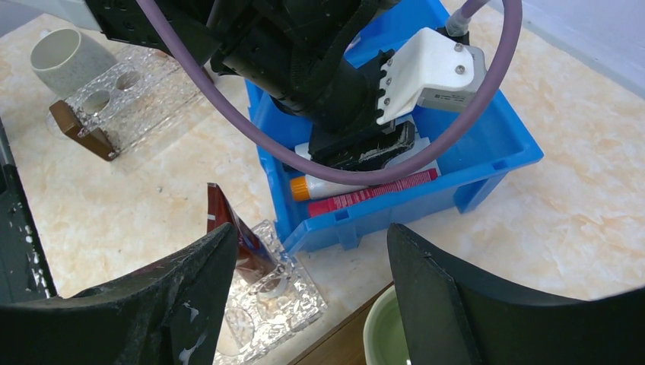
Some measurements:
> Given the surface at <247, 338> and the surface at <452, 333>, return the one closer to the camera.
surface at <452, 333>
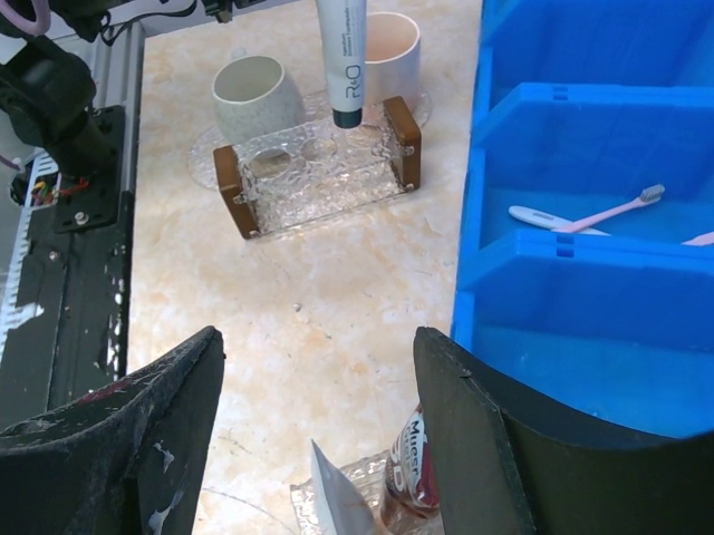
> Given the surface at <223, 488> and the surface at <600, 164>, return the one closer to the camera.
surface at <223, 488>
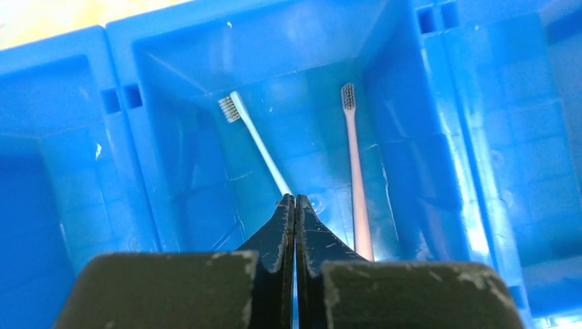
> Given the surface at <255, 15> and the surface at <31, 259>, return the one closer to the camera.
surface at <255, 15>
